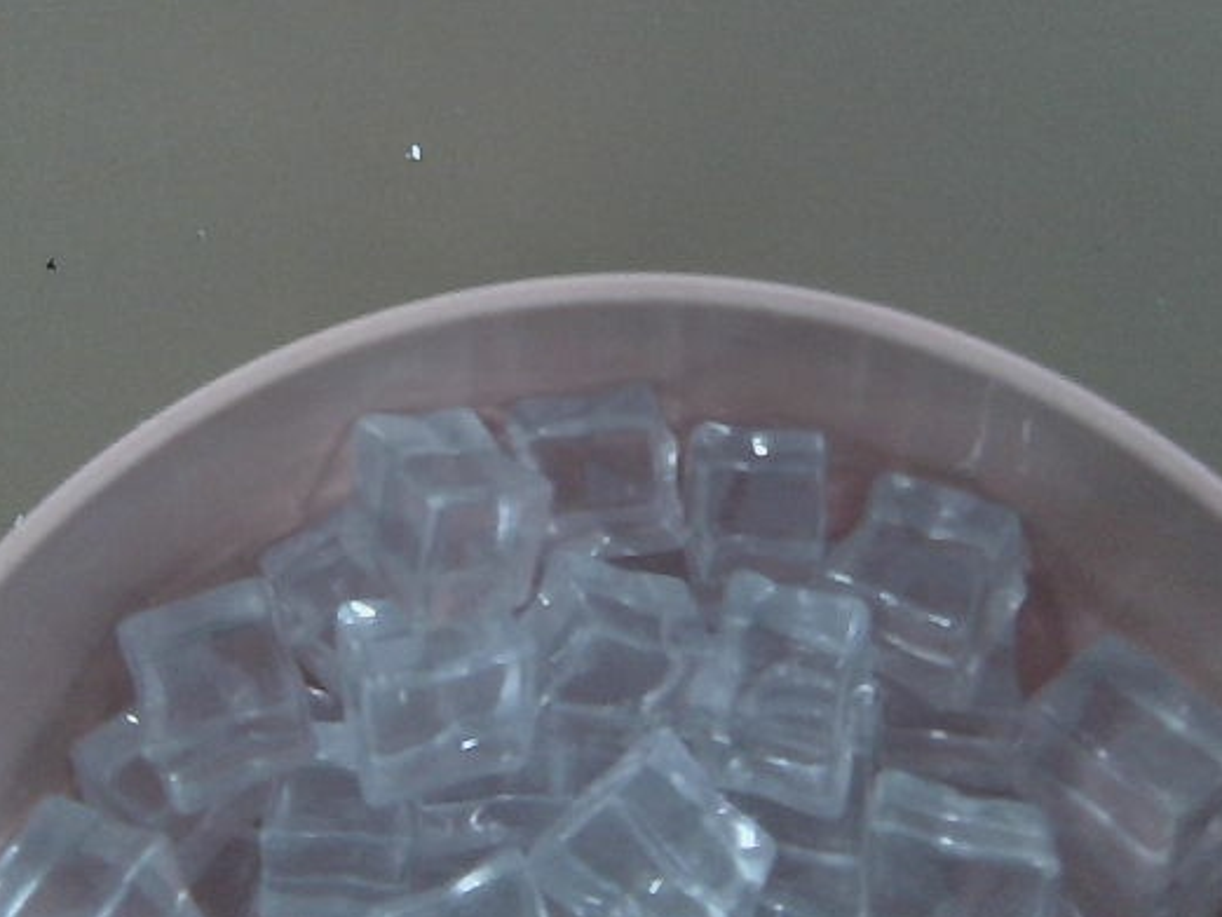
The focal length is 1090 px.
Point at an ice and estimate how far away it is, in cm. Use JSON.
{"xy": [955, 861], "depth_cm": 15.4}
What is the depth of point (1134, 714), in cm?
15.0
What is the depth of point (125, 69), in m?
0.24
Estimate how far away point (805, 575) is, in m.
0.16
